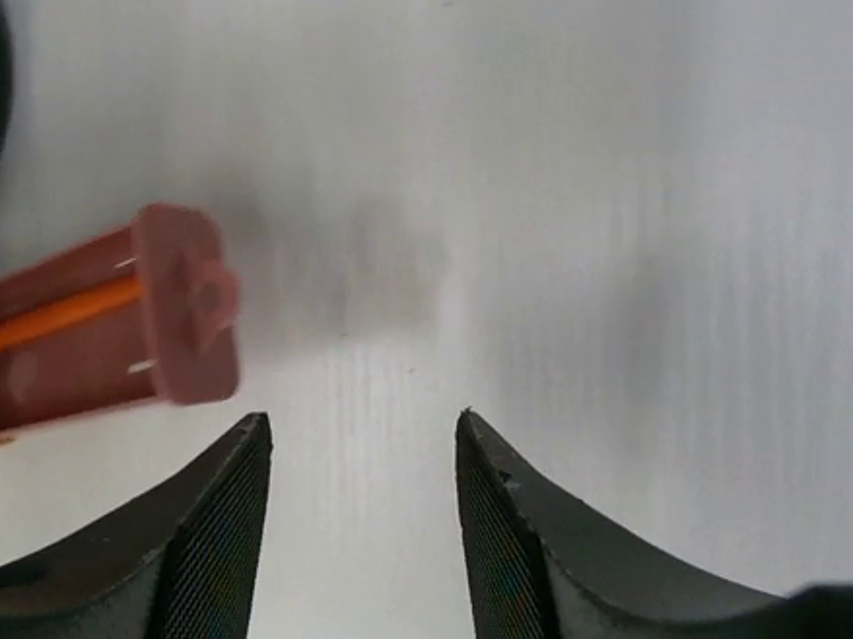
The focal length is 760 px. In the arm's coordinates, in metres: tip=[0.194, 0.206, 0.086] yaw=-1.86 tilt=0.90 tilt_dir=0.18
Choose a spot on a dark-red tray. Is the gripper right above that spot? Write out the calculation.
Dark-red tray: pixel (189, 333)
Going straight down, the gripper lands at: (495, 368)
Gap right in the picture ≈ -0.054 m
Gap up in the picture ≈ 0.013 m
Picture right, in the arm's axes = (cos(yaw), sin(yaw)) = (cos(-1.86), sin(-1.86)) = (-0.285, -0.958)
Picture up, in the arm's axes = (-sin(yaw), cos(yaw)) = (0.958, -0.285)
Move = gap right × picture right + gap up × picture up = -0.054 × (-0.285, -0.958) + 0.013 × (0.958, -0.285) = (0.028, 0.048) m
New position = tip + move = (0.194, 0.206) + (0.028, 0.048) = (0.222, 0.254) m
Length of the move = √(0.028² + 0.048²) = 0.056 m
Lined up (within 0.02 m)? 0.056 ≥ 0.02, so no
